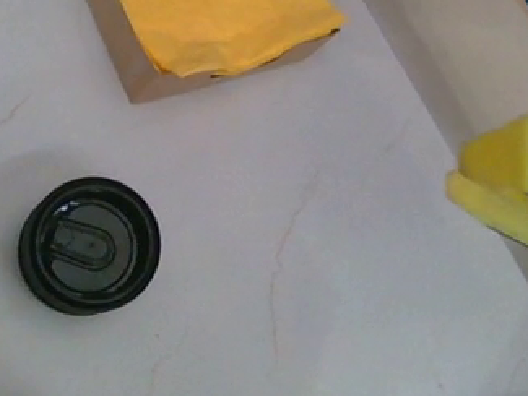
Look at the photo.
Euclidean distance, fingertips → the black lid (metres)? 0.362
